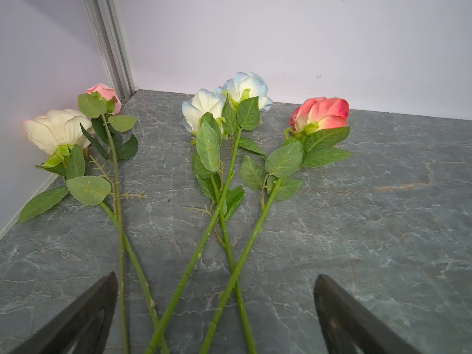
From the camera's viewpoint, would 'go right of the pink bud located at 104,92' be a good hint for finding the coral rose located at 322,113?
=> yes
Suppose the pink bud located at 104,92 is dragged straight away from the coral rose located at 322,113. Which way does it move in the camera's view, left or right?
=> left
